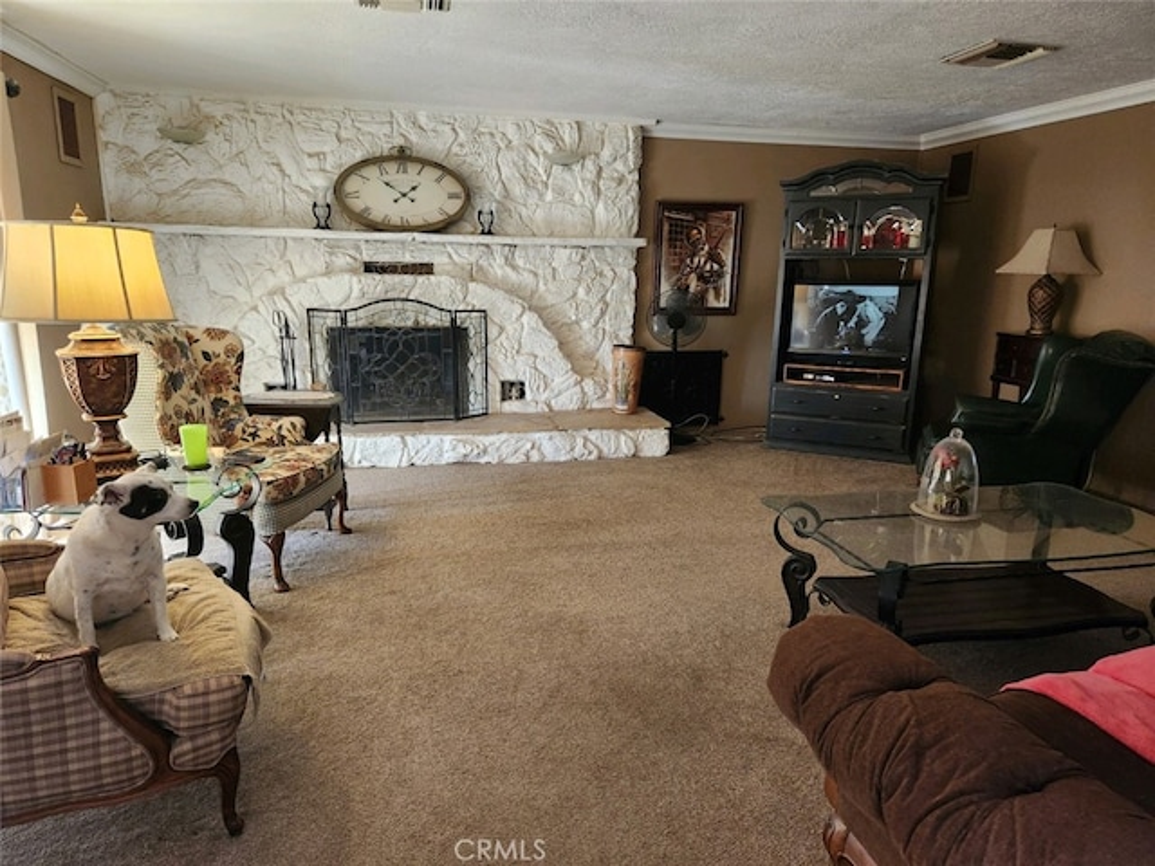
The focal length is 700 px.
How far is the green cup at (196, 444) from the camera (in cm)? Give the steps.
Endpoints: (193, 423), (196, 469)
Actual size: about 15.8 cm
Size in pixels = sqrt((196 - 193)^2 + (469 - 423)^2) = 46 px
Depth = focal length * actual size / size in pixels = 700 * 15.8 / 46 = 240.4 cm
